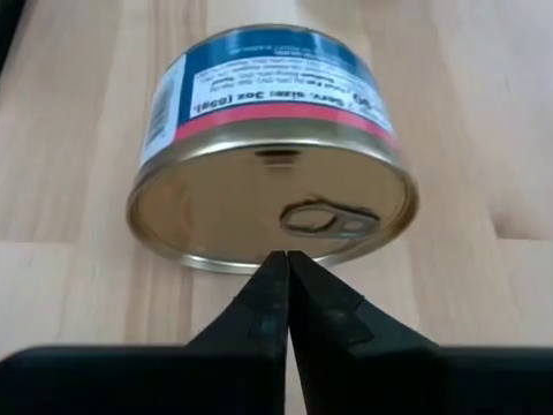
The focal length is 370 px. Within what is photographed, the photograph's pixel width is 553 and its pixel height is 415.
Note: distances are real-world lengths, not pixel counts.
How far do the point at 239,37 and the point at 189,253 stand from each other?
69 mm

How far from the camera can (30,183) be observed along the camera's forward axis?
152 millimetres

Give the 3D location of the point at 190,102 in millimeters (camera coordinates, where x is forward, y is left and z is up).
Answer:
(97, 22, 27)

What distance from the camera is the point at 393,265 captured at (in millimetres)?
169

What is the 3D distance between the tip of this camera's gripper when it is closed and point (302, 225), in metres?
0.015

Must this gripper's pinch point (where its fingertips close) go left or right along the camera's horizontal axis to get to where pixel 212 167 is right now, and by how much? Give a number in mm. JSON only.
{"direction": "left", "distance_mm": 20}

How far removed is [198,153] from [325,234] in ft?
0.171

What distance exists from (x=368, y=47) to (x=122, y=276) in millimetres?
185

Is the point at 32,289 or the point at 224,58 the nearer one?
the point at 224,58

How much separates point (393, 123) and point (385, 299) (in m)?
0.094

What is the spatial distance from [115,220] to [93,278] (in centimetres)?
2.5

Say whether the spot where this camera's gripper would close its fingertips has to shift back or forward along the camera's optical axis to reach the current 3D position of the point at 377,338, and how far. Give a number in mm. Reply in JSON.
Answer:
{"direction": "back", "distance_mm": 49}

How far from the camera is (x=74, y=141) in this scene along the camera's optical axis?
16.3cm

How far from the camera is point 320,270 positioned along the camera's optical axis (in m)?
0.090

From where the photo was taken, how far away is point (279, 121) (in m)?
0.087

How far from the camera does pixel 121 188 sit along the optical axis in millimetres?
159

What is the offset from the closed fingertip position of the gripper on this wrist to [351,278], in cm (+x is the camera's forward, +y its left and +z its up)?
(5.3, -2.8, -1.2)

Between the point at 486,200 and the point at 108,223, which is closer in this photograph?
the point at 108,223

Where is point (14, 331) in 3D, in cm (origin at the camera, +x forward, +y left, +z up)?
(12.9, 9.4, -4.4)

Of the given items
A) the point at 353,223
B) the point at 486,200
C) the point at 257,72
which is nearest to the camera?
the point at 257,72

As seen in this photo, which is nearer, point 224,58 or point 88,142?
point 224,58

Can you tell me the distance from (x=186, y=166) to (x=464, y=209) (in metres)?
0.152

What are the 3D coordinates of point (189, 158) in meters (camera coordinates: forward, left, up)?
(0.088, 0.021, 0.012)

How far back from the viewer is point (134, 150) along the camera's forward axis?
16.7 centimetres

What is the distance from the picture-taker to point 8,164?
0.153 meters

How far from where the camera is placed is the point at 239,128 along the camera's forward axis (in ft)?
0.287

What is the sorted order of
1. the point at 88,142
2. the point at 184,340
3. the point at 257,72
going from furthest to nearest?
the point at 88,142 → the point at 184,340 → the point at 257,72
